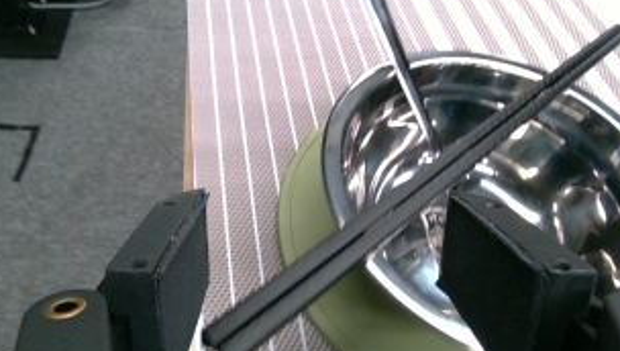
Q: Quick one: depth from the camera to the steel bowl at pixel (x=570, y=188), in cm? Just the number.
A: 19.9
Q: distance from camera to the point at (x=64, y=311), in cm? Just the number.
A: 6.4
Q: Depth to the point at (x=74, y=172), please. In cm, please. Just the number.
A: 95.4
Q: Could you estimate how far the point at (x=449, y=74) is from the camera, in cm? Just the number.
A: 19.9
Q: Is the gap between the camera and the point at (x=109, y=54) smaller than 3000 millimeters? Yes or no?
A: Yes.
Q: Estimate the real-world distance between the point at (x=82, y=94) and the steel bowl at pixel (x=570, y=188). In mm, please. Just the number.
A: 1142
